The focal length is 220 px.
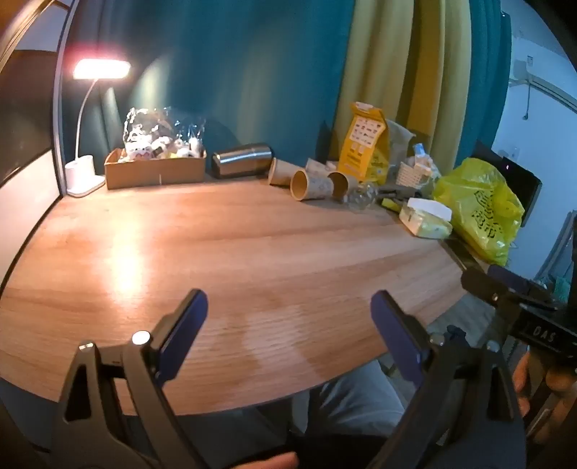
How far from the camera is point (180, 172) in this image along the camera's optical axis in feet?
1.503

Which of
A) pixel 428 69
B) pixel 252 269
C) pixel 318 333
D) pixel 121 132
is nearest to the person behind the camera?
pixel 318 333

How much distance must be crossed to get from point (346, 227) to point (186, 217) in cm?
30.8

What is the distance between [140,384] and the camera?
0.046 metres

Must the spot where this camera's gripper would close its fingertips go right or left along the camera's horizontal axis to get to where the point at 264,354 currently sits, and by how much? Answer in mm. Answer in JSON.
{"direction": "left", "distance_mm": 22}

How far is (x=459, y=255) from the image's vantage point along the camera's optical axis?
41.0 cm

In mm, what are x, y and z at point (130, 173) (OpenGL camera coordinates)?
(-352, 137, -396)

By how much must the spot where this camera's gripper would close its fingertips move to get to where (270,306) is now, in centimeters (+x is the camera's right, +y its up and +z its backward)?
(-1.9, -4.9, -11.9)

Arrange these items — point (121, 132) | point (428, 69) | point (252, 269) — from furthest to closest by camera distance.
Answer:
point (428, 69) > point (121, 132) > point (252, 269)

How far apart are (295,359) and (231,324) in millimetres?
76

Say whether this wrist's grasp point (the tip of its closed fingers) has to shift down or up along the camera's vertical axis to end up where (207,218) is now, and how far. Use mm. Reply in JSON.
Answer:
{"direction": "up", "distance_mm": 64}

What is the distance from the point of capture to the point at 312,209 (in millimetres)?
477

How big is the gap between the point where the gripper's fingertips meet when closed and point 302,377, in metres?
0.116

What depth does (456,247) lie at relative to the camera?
0.431 metres

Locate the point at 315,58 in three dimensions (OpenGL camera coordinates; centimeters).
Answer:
(8.6, 52.6, -50.8)

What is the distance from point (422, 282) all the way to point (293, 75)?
2.026 feet

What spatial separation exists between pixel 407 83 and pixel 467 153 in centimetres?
60.0

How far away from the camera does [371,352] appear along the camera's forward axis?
21.4 cm

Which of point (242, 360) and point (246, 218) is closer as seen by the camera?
point (242, 360)

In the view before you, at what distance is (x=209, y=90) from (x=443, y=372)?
2.147 feet

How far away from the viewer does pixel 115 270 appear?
229mm

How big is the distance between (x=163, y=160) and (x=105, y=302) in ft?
1.126

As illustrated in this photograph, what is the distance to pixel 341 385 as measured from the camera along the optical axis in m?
0.359

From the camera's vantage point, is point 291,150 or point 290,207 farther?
point 291,150

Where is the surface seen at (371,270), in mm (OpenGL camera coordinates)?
(137, -57, -339)

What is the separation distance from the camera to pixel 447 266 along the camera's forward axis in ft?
1.246

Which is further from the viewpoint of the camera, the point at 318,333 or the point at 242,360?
the point at 318,333
